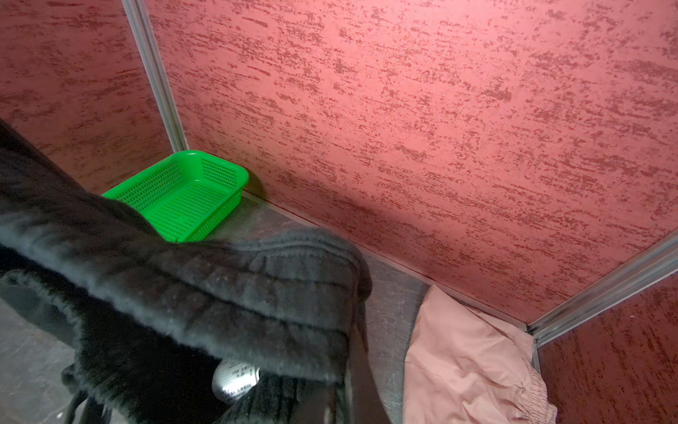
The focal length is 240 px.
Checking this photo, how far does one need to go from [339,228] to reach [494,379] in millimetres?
484

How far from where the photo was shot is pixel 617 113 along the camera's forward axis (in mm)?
346

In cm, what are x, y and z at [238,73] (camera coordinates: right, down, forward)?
(-23.4, -30.1, 57.9)

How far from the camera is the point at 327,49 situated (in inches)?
18.07

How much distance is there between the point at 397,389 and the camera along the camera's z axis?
485mm

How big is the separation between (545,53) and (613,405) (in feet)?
1.87

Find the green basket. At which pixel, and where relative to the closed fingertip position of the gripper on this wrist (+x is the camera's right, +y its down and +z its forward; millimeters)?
(187,194), offset (-472, -83, 672)

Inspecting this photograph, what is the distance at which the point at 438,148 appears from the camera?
0.47 meters

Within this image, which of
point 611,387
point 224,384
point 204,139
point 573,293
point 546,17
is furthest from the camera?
point 204,139

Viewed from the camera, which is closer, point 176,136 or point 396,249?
point 396,249

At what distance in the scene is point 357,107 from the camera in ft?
1.64

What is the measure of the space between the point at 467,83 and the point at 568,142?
18.5 cm

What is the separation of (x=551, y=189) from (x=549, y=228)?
8.8 cm

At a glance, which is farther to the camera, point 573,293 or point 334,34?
point 573,293

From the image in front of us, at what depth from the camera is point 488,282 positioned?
0.61m

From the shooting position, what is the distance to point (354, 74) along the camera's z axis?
0.46m

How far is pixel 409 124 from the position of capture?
47.3 centimetres

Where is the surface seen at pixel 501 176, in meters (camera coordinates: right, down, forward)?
(0.321, -0.053, 0.457)

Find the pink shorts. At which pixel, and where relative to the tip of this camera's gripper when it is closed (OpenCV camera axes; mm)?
(470,359), offset (293, 260, 418)
